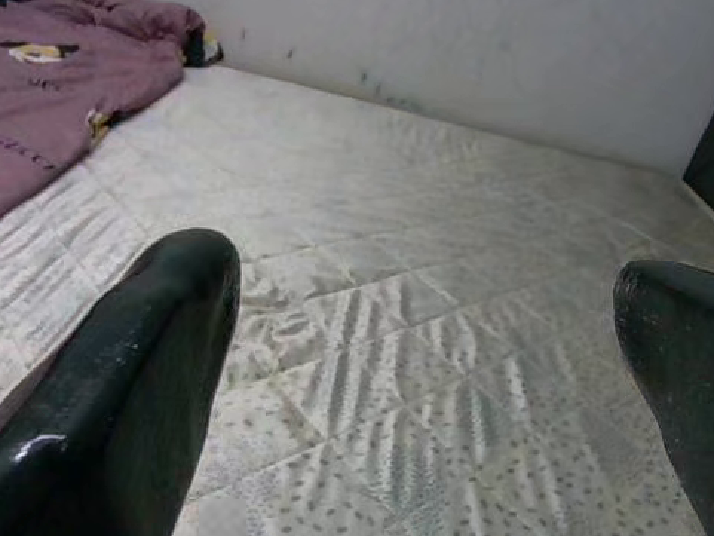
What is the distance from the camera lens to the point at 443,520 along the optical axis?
0.532 metres

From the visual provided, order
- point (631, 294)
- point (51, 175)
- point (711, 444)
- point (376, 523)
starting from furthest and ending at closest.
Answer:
point (51, 175), point (376, 523), point (631, 294), point (711, 444)

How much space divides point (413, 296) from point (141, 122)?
0.619 m

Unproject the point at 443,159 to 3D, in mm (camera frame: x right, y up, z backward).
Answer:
(181, 230, -1255)

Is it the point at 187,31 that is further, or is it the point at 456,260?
the point at 187,31

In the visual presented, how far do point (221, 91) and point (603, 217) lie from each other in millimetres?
849

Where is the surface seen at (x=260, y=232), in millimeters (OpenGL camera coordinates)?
(-137, 52, -867)

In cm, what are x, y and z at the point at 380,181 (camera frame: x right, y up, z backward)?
(4.3, 15.8, -109.4)

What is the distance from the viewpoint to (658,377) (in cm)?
8.8

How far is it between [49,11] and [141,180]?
0.716 metres

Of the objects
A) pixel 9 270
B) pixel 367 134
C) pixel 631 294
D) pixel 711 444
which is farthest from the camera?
pixel 367 134

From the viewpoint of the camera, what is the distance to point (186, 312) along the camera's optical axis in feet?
0.255

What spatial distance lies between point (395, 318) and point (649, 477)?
0.331 meters

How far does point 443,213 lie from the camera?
104.0cm

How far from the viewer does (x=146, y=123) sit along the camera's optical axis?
3.582ft

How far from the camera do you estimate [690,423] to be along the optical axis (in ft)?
0.261

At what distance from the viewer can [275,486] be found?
1.740 feet

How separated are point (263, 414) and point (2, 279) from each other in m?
0.334

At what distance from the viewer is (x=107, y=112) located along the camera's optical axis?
104.4 centimetres

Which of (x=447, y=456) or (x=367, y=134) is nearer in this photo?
(x=447, y=456)

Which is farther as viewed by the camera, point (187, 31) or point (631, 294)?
point (187, 31)

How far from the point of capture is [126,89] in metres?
1.137

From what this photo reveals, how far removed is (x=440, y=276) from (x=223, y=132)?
52.7cm
